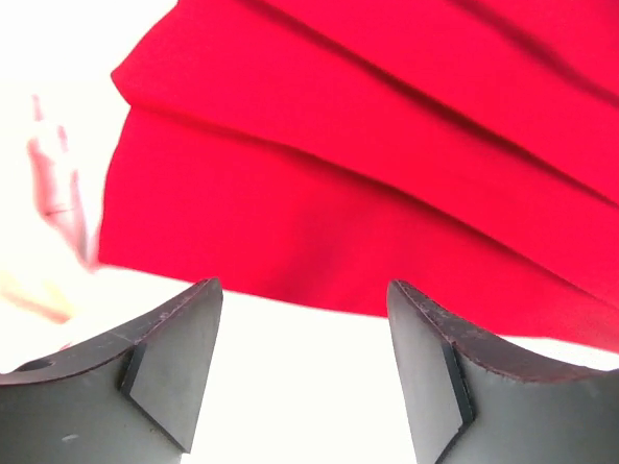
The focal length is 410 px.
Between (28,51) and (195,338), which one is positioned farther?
(28,51)

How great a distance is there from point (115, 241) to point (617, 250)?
29.3 cm

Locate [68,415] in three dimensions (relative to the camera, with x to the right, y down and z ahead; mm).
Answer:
(-37, 28, 61)

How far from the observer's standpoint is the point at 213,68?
0.751 feet

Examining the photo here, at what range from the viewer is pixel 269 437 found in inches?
10.89

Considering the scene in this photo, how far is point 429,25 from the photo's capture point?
0.211m

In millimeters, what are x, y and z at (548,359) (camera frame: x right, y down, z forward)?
(45, 24, 74)

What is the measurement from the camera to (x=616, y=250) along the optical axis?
8.48 inches

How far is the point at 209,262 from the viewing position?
0.808ft

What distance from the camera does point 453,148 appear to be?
0.730 ft

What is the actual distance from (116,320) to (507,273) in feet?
0.829

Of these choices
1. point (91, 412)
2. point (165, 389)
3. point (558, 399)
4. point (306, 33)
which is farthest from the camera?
point (306, 33)

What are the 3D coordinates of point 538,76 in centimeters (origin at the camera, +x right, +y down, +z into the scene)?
(12.1, -8.3, 21.0)

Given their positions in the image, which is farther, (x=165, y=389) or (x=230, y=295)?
(x=230, y=295)

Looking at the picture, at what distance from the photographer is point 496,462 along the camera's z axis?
0.064 meters

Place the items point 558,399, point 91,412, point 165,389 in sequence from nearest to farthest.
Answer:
1. point 558,399
2. point 91,412
3. point 165,389

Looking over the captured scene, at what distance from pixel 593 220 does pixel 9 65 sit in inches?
14.58

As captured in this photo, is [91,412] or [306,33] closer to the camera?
[91,412]

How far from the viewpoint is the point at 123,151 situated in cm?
24.6

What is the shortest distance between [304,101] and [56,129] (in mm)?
165

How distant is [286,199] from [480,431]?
18.2 cm

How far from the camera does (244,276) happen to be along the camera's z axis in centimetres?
24.6

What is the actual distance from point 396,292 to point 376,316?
4.39 inches
